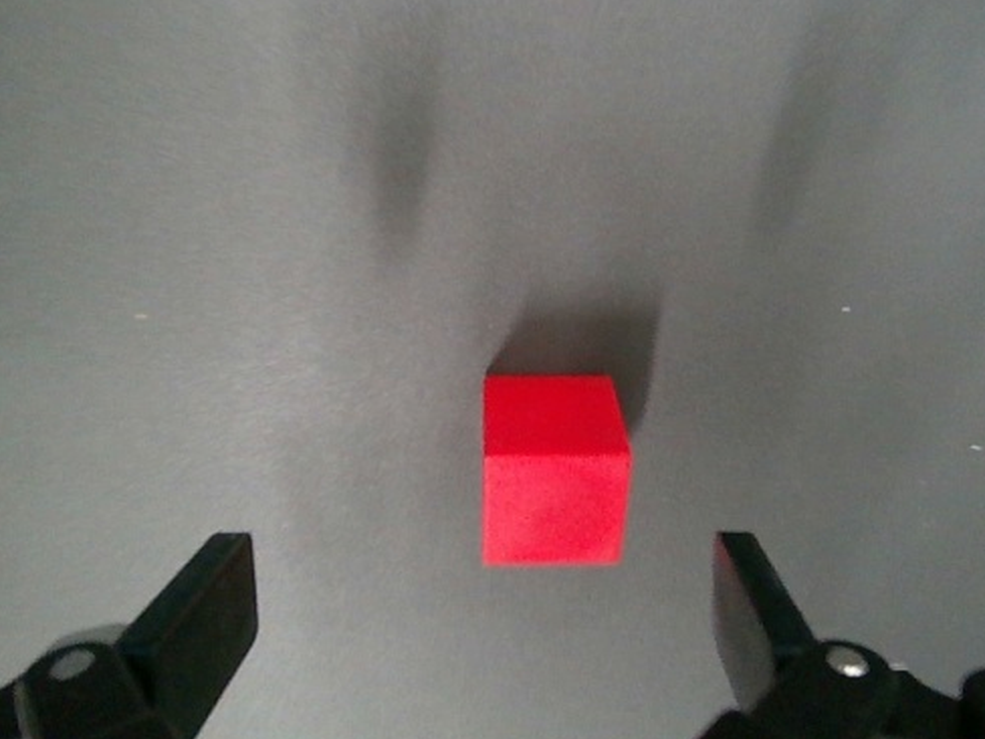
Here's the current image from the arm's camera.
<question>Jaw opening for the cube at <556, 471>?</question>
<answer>0.034 metres</answer>
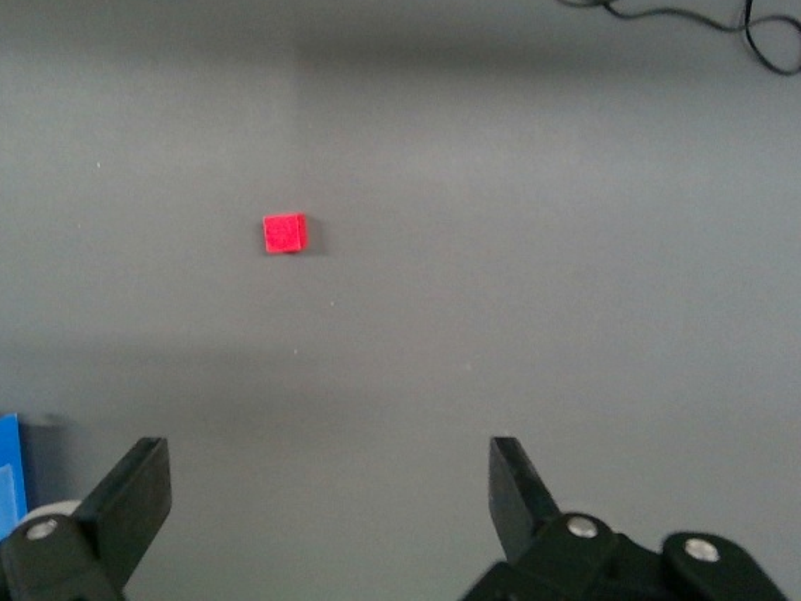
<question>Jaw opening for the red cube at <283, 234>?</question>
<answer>0.044 metres</answer>
